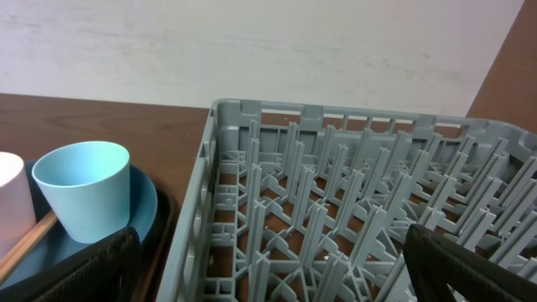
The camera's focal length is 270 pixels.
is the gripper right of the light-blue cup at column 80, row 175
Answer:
Yes.
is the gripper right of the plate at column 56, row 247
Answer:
Yes.
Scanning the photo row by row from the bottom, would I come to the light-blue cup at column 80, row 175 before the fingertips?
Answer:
No.
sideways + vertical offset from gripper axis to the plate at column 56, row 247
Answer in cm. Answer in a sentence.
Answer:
The alignment correction needed for the plate at column 56, row 247 in gripper coordinates is 20.6 centimetres left and 12.5 centimetres down.
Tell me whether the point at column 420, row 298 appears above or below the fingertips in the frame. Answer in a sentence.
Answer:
In the frame, the point at column 420, row 298 is below the fingertips.
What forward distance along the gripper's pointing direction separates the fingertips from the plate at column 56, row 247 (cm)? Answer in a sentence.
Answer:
In the gripper's forward direction, the gap from the tips to the plate at column 56, row 247 measures 12.7 centimetres.
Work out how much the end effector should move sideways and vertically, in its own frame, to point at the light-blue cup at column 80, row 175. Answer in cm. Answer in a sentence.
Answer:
Aligning the claw with the light-blue cup at column 80, row 175 in the gripper frame takes 19.2 centimetres left and 6.9 centimetres down.
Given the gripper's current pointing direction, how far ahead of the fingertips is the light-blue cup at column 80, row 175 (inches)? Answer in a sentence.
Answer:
The axial distance from the jaws to the light-blue cup at column 80, row 175 is 6.6 inches.
